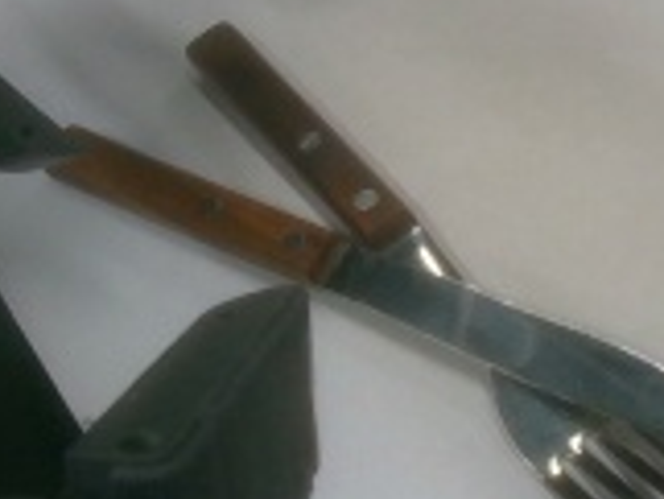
extra camera distance point [76, 162] compared to point [587, 451]: 9.2 cm
